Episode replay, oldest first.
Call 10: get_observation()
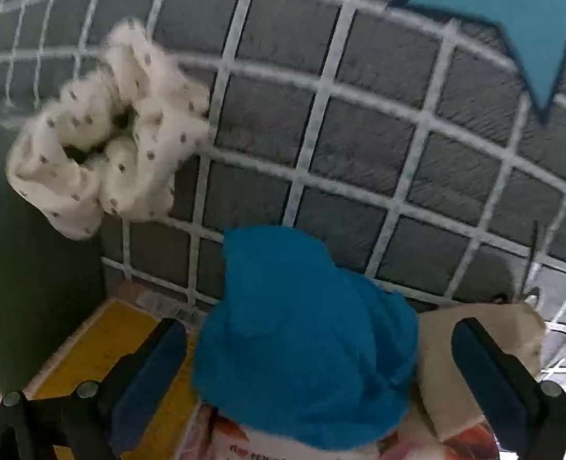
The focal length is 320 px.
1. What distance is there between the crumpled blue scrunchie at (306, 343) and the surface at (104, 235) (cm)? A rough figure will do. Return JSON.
{"answer_cm": 13}
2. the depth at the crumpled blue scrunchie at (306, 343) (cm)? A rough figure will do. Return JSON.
{"answer_cm": 10}
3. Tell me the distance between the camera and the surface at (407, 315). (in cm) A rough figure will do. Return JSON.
{"answer_cm": 11}
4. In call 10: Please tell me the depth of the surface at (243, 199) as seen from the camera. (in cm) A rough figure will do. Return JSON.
{"answer_cm": 14}
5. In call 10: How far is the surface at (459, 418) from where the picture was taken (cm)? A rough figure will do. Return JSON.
{"answer_cm": 10}
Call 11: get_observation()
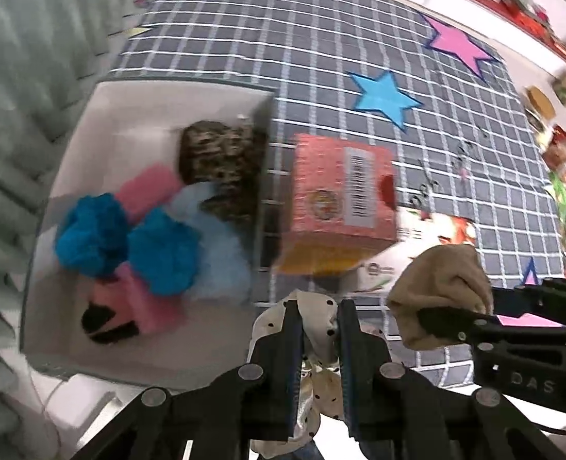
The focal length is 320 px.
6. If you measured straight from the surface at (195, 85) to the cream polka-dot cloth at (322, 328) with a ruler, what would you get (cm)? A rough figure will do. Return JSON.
{"answer_cm": 28}
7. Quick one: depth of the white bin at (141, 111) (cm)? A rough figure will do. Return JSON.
{"answer_cm": 33}
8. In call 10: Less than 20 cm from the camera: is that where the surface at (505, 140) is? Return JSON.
{"answer": true}
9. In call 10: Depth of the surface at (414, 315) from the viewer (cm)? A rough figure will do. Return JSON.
{"answer_cm": 11}
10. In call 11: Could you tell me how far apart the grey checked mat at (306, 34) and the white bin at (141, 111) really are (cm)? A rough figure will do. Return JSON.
{"answer_cm": 32}
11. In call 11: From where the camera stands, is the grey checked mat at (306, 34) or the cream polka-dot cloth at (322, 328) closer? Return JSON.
{"answer": "cream polka-dot cloth"}
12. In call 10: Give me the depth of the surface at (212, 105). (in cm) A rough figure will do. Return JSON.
{"answer_cm": 12}
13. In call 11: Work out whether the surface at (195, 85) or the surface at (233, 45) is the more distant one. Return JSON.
{"answer": "surface at (233, 45)"}
